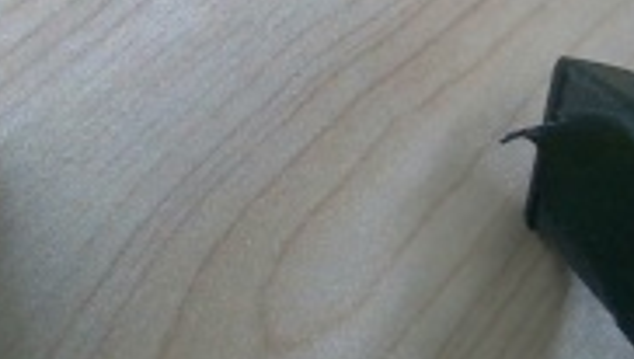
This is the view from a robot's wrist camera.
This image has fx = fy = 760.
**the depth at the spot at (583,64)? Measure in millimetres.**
94 millimetres or so.

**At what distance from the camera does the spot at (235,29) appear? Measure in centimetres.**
It's 11.2 centimetres away.

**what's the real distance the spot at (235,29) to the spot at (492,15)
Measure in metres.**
Roughly 0.040 metres in a straight line.

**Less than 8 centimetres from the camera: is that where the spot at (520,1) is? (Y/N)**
N

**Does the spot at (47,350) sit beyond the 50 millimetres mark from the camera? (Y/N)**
Y

